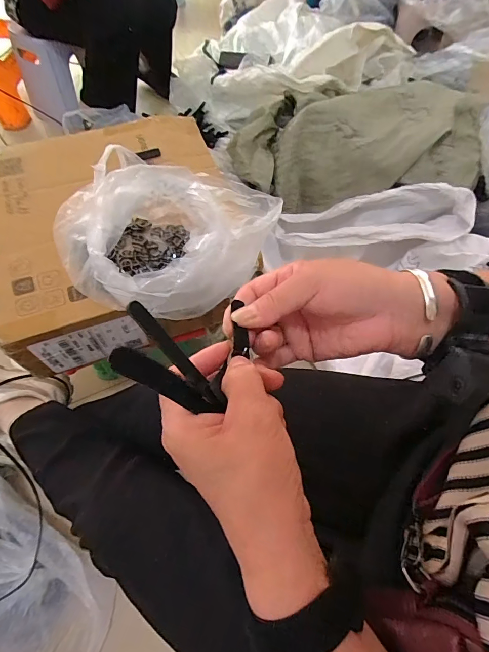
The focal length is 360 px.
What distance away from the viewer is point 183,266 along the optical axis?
1.477 feet

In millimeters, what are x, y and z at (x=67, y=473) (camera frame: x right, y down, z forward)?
(-216, 181, 436)

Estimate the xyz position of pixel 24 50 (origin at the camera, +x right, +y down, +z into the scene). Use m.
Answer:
(-0.635, -0.792, 1.062)

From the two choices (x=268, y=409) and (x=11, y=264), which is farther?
(x=11, y=264)

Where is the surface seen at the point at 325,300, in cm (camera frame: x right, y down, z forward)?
(5.3, -1.6, 23.8)

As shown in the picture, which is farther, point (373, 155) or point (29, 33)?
point (29, 33)

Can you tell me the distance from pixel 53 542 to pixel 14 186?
1.865 feet

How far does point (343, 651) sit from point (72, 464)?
1.258ft

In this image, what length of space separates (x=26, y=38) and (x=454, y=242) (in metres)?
1.26

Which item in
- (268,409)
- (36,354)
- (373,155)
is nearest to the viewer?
(268,409)

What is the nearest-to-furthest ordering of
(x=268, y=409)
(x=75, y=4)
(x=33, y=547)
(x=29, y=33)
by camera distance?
1. (x=268, y=409)
2. (x=33, y=547)
3. (x=75, y=4)
4. (x=29, y=33)

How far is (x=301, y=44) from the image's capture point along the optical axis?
1063 millimetres

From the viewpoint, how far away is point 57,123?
1.22 m

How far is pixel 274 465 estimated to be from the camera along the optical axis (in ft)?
0.59

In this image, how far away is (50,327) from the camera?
1.561ft

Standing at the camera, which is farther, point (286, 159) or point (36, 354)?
point (286, 159)

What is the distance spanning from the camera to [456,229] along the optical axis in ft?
2.70

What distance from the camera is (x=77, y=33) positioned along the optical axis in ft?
3.26

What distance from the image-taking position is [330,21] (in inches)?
43.50

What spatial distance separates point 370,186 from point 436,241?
0.19 meters

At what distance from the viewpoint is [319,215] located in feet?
2.73

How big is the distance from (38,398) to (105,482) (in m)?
0.29

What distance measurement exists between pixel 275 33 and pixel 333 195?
2.173 feet
